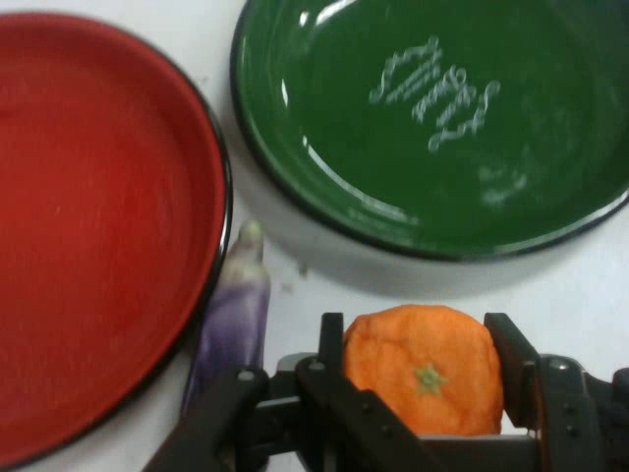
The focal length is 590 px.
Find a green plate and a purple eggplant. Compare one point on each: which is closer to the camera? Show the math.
Green plate: pixel (455, 130), depth ≈ 31.1 cm
Purple eggplant: pixel (232, 333), depth ≈ 25.4 cm
Compare the depths: 25.4 < 31.1
Answer: purple eggplant
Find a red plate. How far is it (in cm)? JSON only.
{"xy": [114, 182], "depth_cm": 31.3}
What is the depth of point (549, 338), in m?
0.275
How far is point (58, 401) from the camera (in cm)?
27.5
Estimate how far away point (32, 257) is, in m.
0.303
